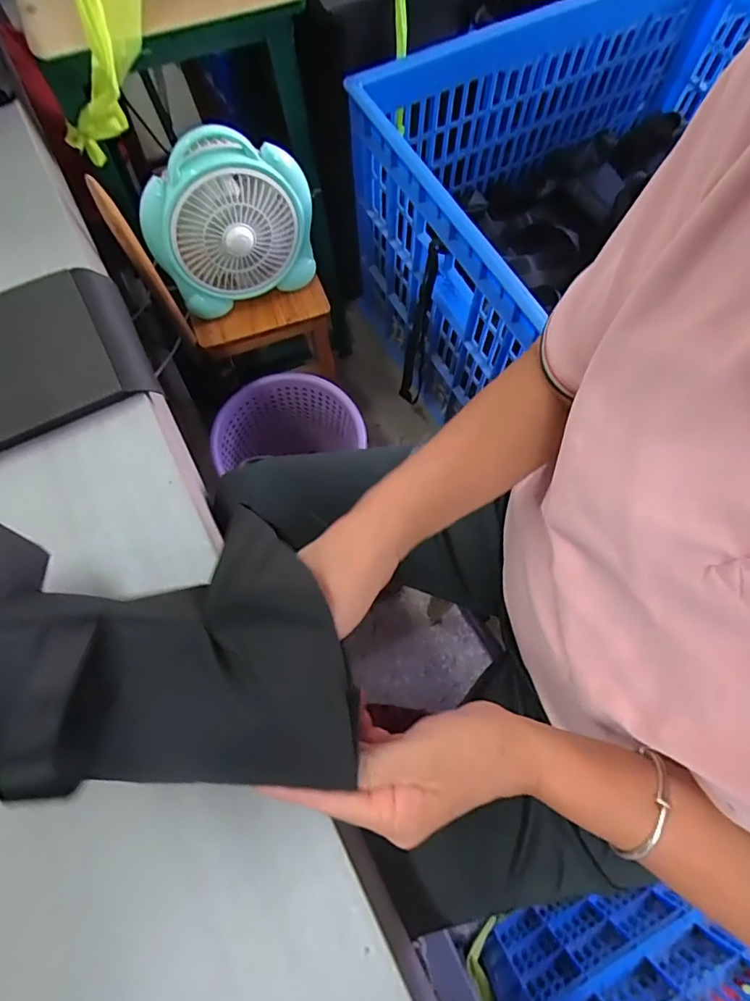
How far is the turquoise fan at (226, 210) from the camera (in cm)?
78.4
